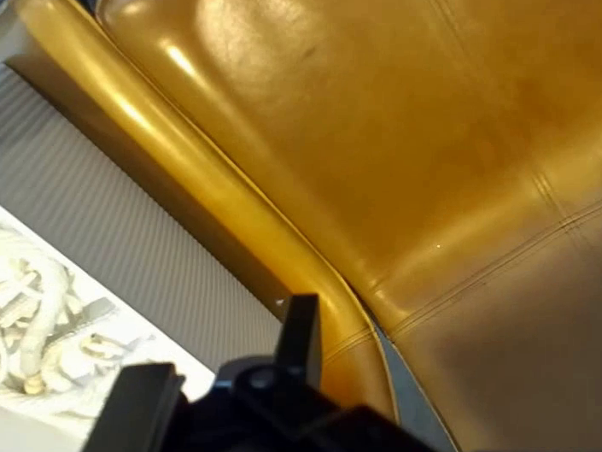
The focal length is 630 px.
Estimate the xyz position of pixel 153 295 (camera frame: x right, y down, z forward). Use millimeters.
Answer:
(-105, 51, 470)

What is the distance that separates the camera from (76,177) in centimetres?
49.2

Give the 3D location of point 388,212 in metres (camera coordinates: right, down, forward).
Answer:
(0.083, -0.013, 0.588)

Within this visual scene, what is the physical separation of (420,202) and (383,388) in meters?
0.187

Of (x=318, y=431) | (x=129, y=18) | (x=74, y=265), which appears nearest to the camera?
(x=318, y=431)

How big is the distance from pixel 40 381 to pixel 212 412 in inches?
23.56

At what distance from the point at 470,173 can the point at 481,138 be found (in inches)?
1.37

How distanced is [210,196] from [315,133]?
10.6 centimetres

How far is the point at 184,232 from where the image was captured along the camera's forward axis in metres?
0.577

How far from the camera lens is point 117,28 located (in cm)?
50.3

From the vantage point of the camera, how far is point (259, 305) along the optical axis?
611 millimetres

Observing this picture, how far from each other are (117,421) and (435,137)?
19.13 inches

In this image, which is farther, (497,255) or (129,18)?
(497,255)

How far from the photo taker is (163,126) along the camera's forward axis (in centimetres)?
53.1

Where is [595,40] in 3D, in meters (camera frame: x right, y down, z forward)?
(0.249, -0.157, 0.509)

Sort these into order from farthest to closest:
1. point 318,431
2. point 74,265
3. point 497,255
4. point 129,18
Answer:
point 497,255 > point 129,18 > point 74,265 > point 318,431

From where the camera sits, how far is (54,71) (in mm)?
515

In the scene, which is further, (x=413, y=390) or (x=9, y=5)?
(x=413, y=390)

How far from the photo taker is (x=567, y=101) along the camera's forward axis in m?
0.535

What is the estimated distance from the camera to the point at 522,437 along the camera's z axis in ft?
1.688

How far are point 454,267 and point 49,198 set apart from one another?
1.179ft

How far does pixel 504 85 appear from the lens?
53.0 centimetres

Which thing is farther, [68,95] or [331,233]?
[331,233]
